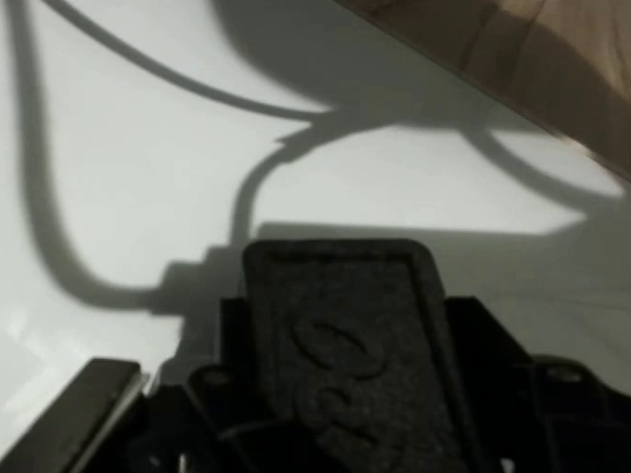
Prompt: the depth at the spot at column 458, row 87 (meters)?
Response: Approx. 0.456m.

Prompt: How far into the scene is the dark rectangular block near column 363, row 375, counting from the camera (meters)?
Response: Approx. 0.150m.

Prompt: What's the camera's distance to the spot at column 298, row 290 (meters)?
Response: Approx. 0.162m.

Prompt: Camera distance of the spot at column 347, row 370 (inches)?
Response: Approx. 5.9in.

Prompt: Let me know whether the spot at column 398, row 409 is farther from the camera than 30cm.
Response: No.

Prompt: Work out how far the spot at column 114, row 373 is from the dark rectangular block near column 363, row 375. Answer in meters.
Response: Approx. 0.057m.

